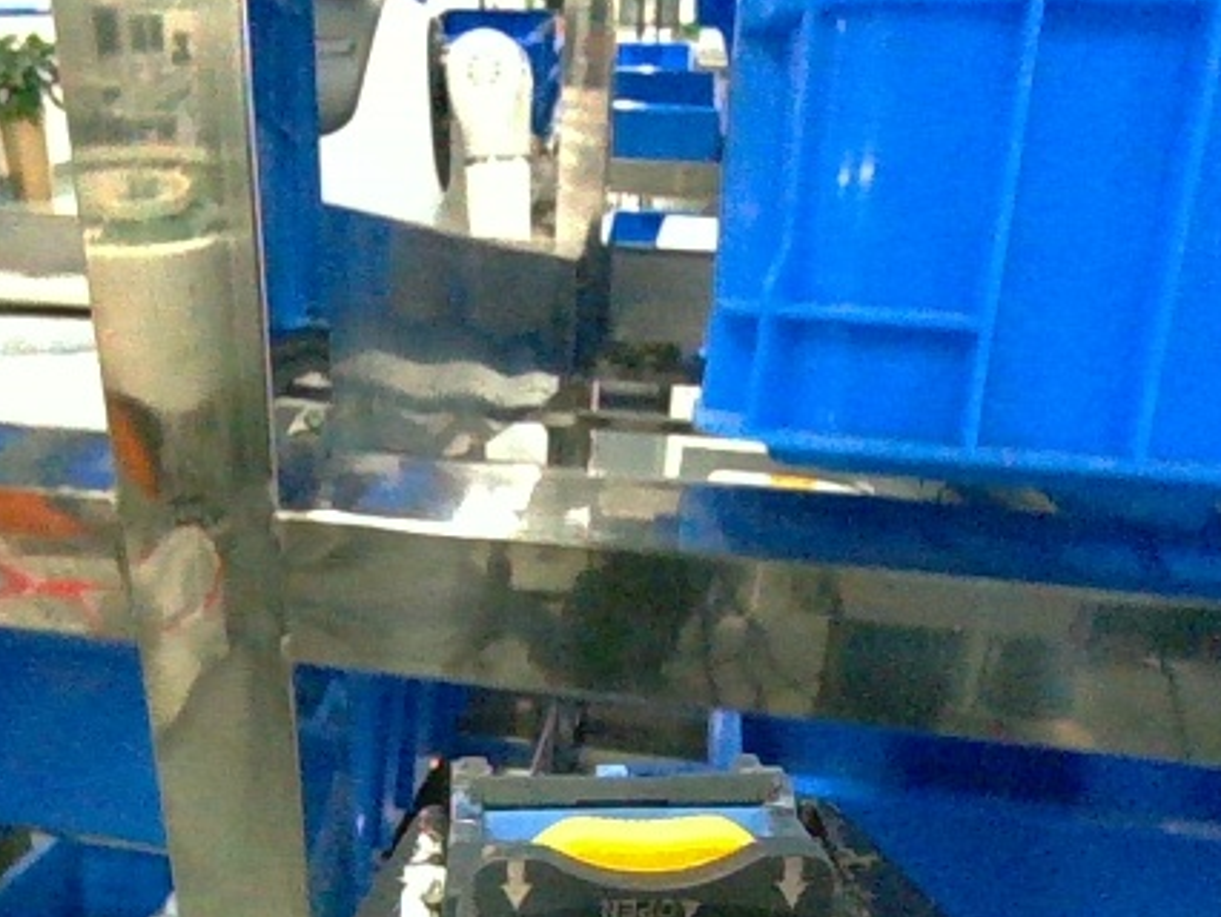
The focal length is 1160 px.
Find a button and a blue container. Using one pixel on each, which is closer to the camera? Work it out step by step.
Button: pixel (606, 843), depth ≈ 8.5 cm
Blue container: pixel (1073, 207), depth ≈ 19.3 cm
Depths: 8.5 < 19.3
Closer to the camera: button
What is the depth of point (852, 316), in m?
0.199
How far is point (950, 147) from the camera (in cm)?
19.3
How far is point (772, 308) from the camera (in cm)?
20.3
